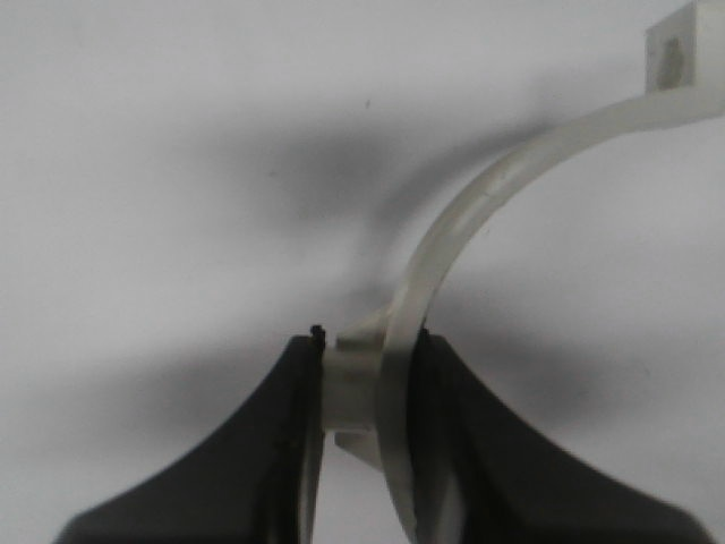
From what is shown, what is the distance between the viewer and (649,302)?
0.572 ft

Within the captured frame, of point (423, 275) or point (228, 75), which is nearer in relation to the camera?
point (423, 275)

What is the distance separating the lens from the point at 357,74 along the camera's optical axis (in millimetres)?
158

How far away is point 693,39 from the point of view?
113 mm

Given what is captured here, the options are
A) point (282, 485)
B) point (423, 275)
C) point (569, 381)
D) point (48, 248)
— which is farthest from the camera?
point (569, 381)

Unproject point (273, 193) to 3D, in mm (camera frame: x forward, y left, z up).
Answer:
(157, 25, 15)

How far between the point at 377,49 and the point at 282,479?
0.123 m

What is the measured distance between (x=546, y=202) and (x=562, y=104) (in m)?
0.029

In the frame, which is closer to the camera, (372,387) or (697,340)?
(372,387)

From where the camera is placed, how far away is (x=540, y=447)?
78mm

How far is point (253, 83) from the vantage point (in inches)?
6.08

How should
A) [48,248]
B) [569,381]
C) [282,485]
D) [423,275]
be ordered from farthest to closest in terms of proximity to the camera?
1. [569,381]
2. [48,248]
3. [423,275]
4. [282,485]

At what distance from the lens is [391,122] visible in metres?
0.160

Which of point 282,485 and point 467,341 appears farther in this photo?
point 467,341

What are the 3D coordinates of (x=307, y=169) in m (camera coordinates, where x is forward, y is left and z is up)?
(0.158, 0.016, 0.022)

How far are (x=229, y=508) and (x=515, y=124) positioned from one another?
135mm

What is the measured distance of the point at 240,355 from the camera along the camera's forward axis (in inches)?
6.26

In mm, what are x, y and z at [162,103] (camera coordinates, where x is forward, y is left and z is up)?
(152, 55, 39)

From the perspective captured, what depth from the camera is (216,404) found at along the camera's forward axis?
159 millimetres

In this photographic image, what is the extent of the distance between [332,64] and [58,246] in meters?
0.090

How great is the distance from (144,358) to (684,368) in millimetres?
164

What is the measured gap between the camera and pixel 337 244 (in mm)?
160

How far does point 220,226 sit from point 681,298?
0.143 meters
